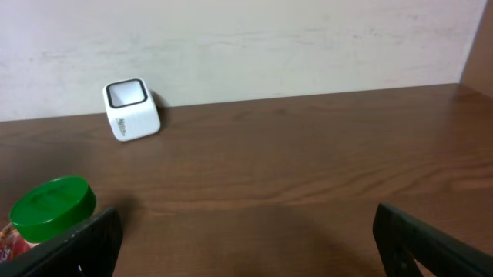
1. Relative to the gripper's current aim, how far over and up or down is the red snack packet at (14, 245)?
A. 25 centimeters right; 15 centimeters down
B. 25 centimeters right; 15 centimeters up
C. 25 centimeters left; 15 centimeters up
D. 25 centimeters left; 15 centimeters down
D
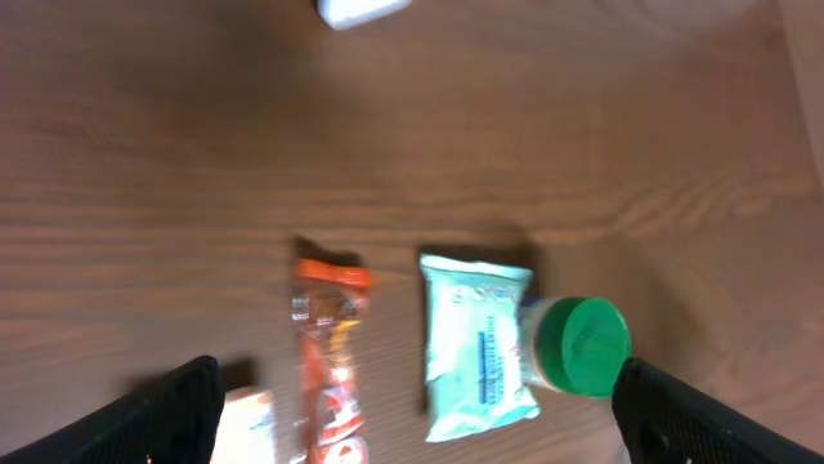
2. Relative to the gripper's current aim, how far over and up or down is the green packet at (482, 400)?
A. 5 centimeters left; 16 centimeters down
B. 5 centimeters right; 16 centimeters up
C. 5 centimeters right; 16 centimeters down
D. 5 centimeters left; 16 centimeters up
C
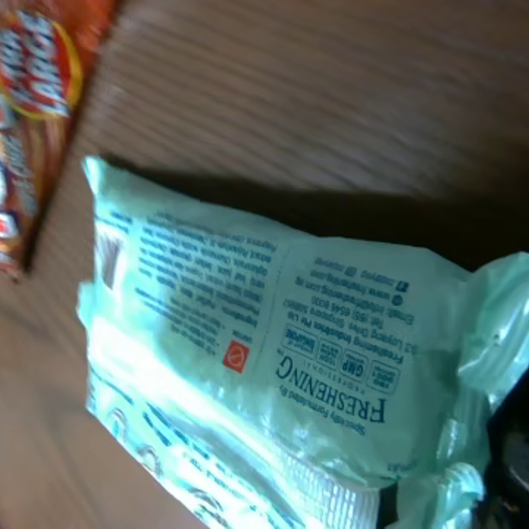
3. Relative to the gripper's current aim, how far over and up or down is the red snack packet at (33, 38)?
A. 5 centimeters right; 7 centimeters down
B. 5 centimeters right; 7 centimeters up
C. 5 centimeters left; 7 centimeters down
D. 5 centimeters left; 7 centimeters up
D
